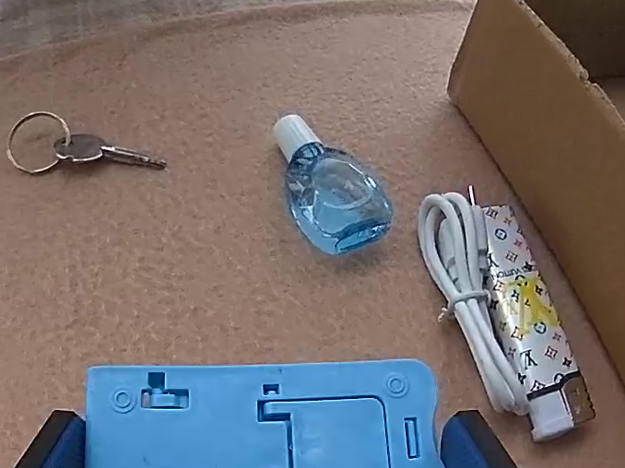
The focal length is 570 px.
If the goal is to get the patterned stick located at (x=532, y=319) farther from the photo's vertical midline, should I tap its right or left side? left
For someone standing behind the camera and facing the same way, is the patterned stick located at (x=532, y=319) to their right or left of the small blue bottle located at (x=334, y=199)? right
